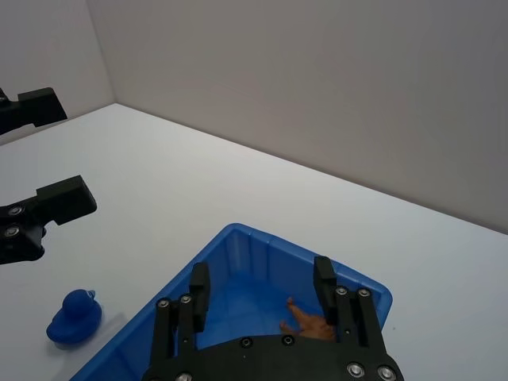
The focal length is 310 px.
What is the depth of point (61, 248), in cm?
43.2
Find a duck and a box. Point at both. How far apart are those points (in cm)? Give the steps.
Duck: pixel (74, 318), depth ≈ 31.3 cm
Box: pixel (239, 233), depth ≈ 34.1 cm
Difference in the image plane ≈ 18.5 cm
Depth difference = 34.1 - 31.3 = 2.8 cm
Straight-line distance = √(difference in the image plane² + depth difference²) = √(18.5² + 2.8²) = 18.7 cm
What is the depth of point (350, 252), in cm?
40.1
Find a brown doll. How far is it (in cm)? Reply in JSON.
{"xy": [305, 321], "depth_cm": 29.3}
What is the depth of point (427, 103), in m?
0.40
